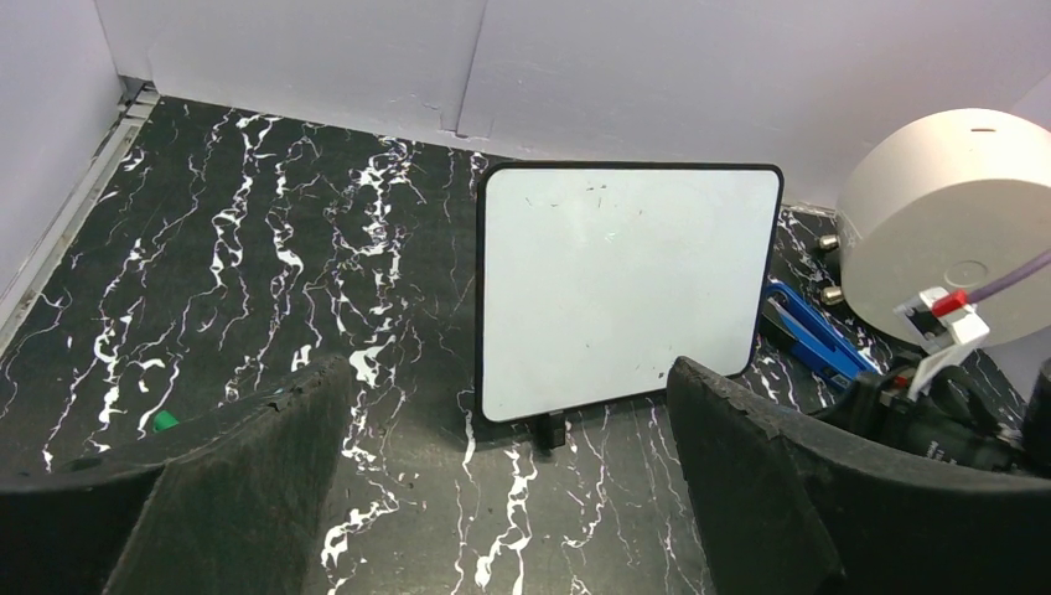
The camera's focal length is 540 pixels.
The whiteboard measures 20.2 centimeters across.
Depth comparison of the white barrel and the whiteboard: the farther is the white barrel.
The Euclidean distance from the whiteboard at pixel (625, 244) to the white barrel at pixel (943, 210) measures 39.0 centimeters.
